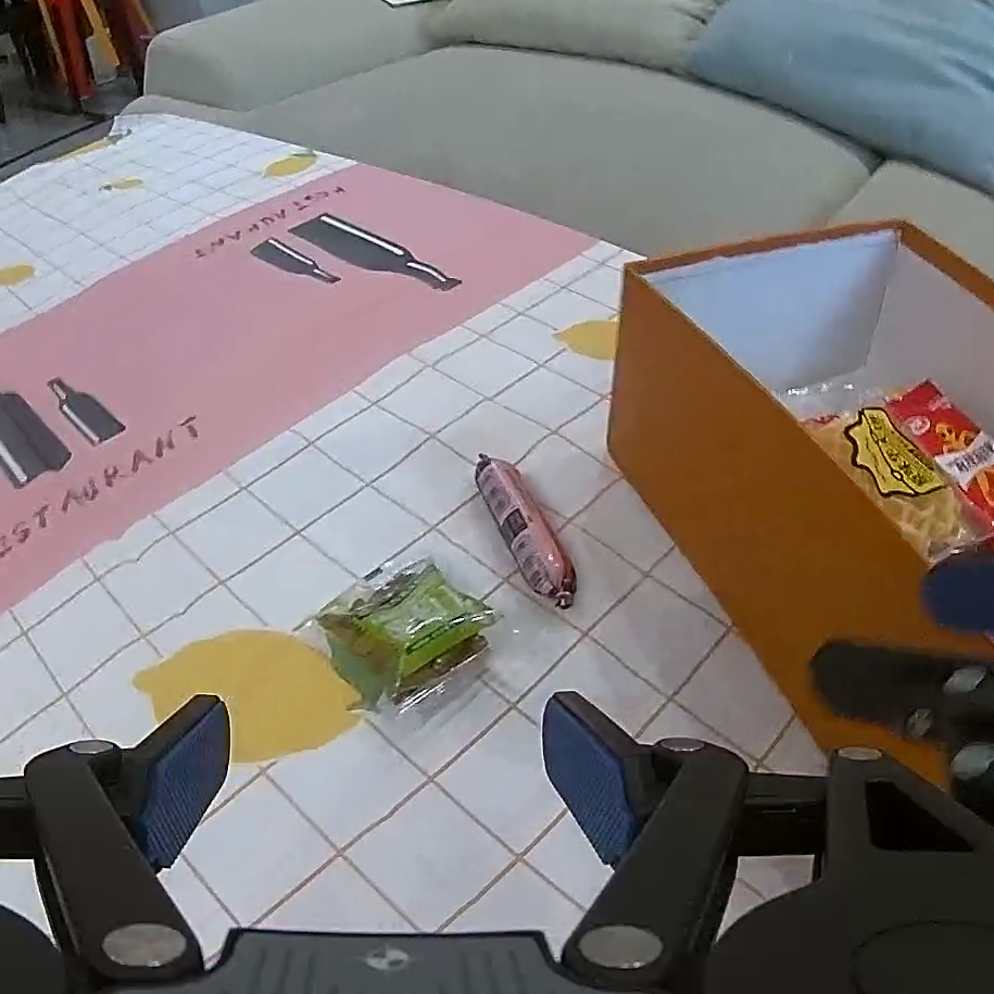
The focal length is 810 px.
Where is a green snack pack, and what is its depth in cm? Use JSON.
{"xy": [410, 630], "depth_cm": 32.7}
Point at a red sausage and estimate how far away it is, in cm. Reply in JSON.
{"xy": [527, 531], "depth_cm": 37.2}
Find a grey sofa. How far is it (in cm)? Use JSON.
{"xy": [542, 117], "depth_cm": 80.8}
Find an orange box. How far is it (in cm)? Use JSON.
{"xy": [718, 485], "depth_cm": 33.0}
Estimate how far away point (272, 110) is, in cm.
94.1
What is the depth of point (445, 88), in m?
0.91
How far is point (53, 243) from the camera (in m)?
0.71
